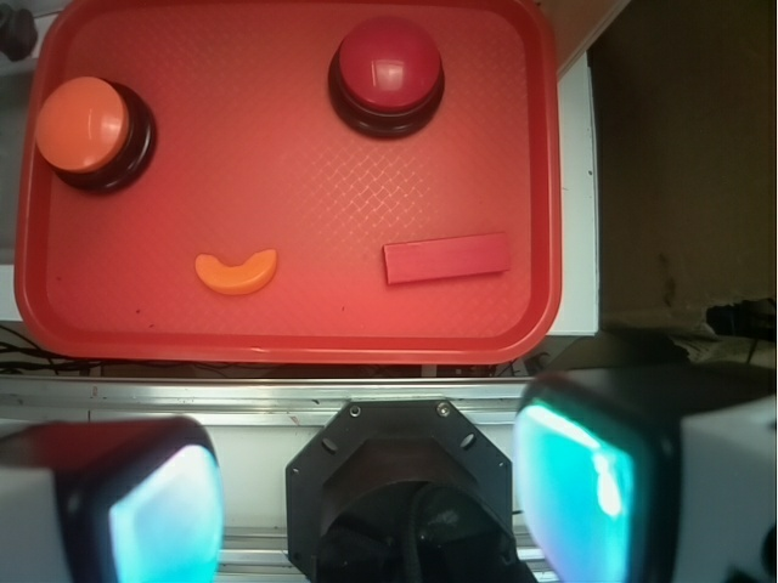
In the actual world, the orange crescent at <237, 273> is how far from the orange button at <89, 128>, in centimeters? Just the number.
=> 14.3
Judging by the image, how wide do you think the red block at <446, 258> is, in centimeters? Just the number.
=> 2.8
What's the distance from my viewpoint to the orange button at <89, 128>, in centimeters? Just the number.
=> 26.1
